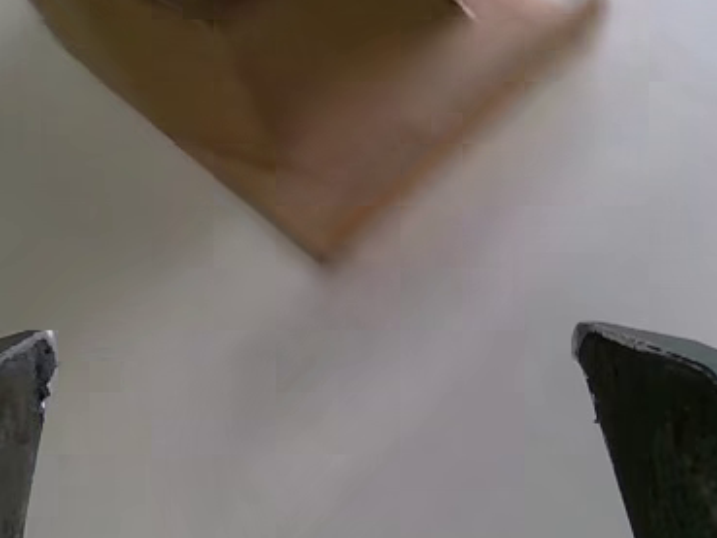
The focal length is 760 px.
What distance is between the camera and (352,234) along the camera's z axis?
18.7 cm

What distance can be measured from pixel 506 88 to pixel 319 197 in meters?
0.055

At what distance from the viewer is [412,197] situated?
0.188m

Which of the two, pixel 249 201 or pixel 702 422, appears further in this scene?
pixel 249 201

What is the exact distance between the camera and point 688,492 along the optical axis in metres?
0.081

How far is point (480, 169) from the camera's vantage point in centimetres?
18.9

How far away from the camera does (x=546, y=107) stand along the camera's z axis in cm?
19.4

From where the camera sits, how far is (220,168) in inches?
8.14

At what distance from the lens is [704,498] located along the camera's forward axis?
3.08 inches

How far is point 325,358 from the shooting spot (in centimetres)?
17.0

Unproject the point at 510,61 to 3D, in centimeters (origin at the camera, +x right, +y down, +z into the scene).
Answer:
(3.9, -5.4, 20.3)

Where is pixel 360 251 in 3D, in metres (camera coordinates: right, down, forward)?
(0.000, -0.004, 0.184)

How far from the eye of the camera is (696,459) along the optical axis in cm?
7.9

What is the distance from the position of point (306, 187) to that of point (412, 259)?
0.119ft

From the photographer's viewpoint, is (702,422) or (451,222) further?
(451,222)

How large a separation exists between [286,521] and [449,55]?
0.130 metres

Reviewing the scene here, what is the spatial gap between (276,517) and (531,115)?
114 mm

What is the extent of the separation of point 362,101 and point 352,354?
75 mm

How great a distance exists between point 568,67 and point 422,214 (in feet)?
0.180

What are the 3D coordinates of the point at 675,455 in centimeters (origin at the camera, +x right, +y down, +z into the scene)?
(3.3, 2.0, 8.3)
